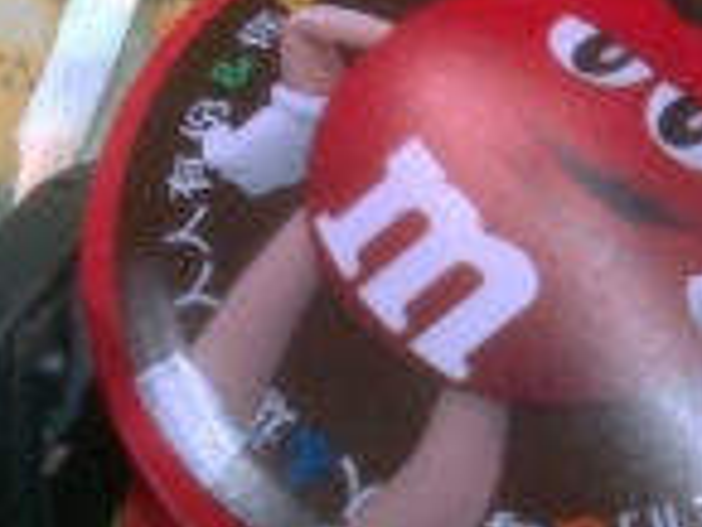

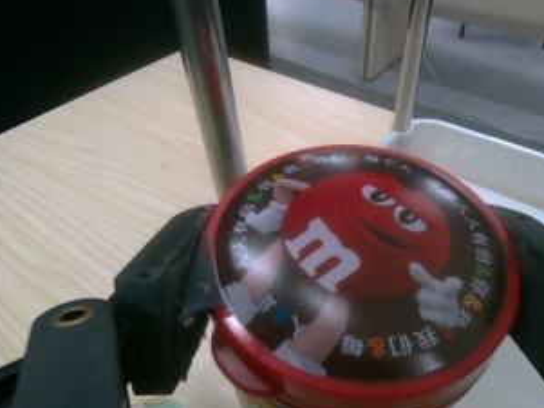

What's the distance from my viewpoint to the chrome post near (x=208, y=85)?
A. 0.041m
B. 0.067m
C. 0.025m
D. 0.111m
D. 0.111m
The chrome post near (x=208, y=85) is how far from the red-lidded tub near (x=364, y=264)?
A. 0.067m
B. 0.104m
A. 0.067m
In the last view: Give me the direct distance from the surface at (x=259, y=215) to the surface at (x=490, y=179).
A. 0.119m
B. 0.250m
B. 0.250m
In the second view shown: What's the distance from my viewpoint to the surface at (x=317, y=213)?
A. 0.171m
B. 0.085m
B. 0.085m
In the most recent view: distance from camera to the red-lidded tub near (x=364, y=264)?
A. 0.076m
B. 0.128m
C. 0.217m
A. 0.076m
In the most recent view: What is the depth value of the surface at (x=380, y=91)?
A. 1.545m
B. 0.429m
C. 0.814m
A. 1.545m
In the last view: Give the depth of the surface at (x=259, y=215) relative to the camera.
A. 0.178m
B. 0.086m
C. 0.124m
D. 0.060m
B. 0.086m
